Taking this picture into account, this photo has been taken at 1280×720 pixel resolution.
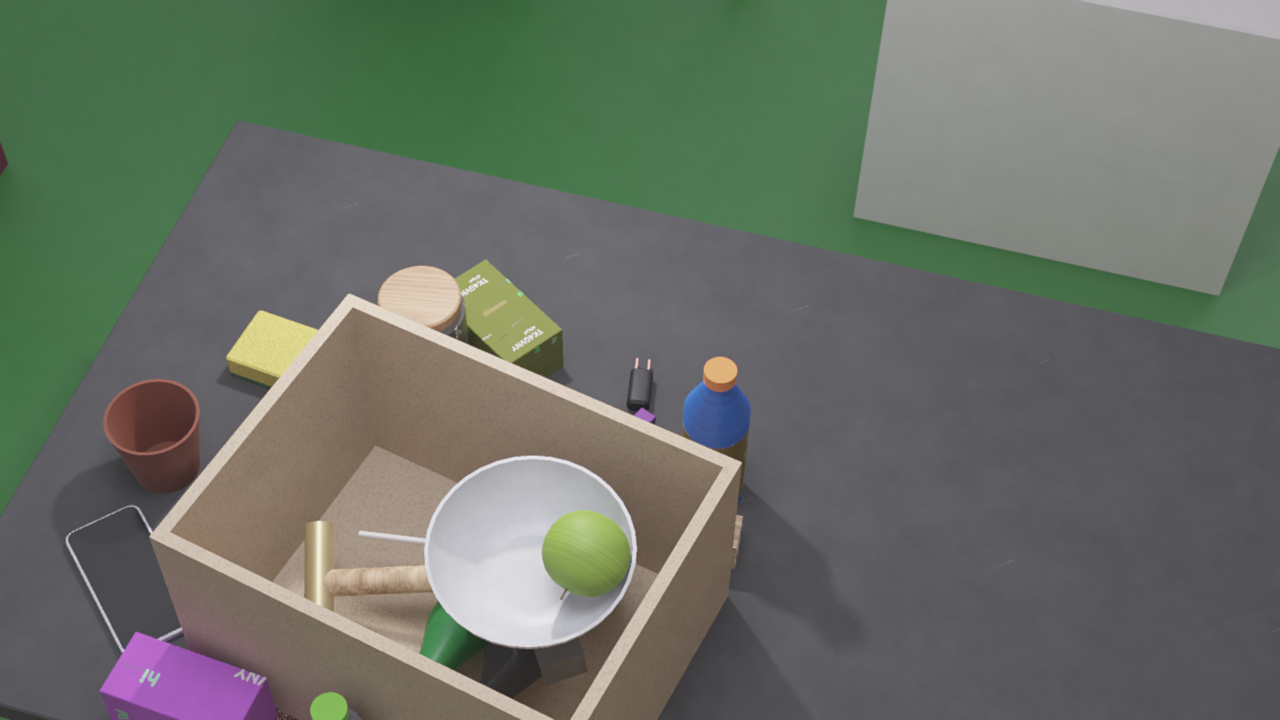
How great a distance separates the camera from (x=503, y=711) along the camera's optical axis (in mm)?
1435

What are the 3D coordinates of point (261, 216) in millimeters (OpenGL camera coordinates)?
(-420, 159, -2050)

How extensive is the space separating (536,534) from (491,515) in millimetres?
43

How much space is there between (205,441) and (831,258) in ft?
2.283

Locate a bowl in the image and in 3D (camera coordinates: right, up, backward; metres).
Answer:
[506, 551], at (-0.117, -0.168, -1.619)

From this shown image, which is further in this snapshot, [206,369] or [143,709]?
[206,369]

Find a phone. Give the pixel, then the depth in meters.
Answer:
[125, 576], 1.750 meters

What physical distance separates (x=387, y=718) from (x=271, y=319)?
0.524 m

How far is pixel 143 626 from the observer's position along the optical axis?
171.7cm

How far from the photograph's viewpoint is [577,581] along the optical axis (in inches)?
60.46

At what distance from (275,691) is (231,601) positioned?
0.460 feet

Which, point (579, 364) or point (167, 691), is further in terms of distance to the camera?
point (579, 364)

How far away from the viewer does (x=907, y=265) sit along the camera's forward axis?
10.080ft

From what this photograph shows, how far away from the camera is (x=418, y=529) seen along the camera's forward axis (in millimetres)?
1794

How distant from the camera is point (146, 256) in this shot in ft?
10.033

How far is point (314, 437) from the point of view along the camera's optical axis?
1.717 metres

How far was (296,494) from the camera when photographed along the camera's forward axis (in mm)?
1729

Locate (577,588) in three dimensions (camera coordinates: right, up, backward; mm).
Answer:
(-52, -191, -1542)
